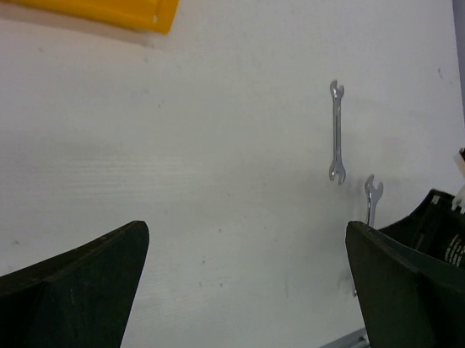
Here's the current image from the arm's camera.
How should I move, left or right, to get my gripper in line with the yellow tray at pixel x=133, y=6?

Left

Distance from the jaw tips to the yellow tray along the approach axis in mm? A rough figure will do.

~208 mm

What is the forward (approach-axis) distance from the jaw tips to the small wrench at pixel x=337, y=170 in mm? A rough figure will do.

~235 mm

sideways move needed to align with the small wrench at pixel x=337, y=170 in mm? A rough figure will do.

Right 117 mm

